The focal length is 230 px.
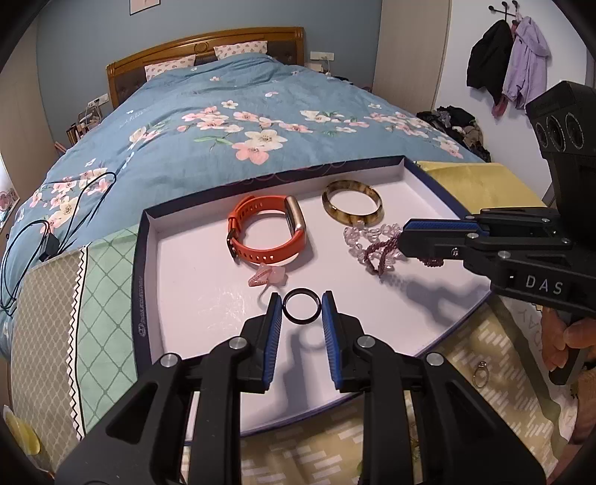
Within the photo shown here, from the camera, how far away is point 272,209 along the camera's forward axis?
0.210m

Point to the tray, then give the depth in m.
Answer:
(142, 269), 0.142 m

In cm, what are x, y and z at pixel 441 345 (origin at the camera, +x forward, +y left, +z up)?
(13.4, -10.5, -7.8)

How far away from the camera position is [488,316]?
14.5cm

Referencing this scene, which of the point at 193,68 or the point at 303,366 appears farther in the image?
the point at 193,68

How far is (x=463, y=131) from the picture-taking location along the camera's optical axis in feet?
3.754

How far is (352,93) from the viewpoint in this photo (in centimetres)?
93.5

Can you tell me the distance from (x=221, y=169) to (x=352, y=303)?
0.326 meters

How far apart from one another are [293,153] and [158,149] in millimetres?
298

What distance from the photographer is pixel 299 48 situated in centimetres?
153.7

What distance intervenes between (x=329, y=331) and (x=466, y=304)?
147 mm

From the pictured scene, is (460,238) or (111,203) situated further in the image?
(111,203)

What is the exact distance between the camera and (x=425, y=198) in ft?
0.794

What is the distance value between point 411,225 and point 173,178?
1.240ft

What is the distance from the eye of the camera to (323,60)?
1.760m

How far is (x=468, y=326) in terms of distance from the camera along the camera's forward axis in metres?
0.142

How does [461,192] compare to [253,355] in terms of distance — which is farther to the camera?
[461,192]

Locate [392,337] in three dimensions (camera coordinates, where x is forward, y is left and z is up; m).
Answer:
(0.140, -0.064, -0.067)

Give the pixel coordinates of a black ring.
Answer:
(301, 307)
